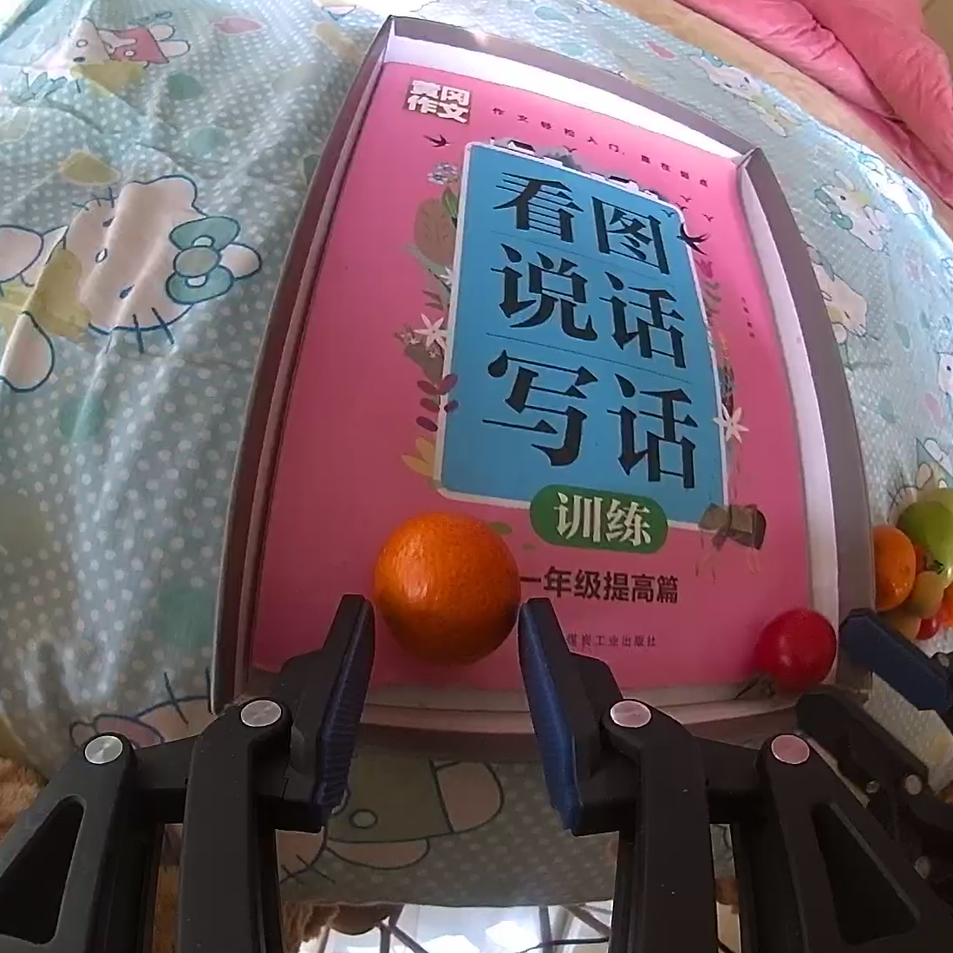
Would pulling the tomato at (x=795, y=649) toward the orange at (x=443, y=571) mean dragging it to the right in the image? no
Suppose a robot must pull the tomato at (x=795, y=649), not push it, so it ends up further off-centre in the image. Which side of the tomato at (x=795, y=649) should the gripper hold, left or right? right
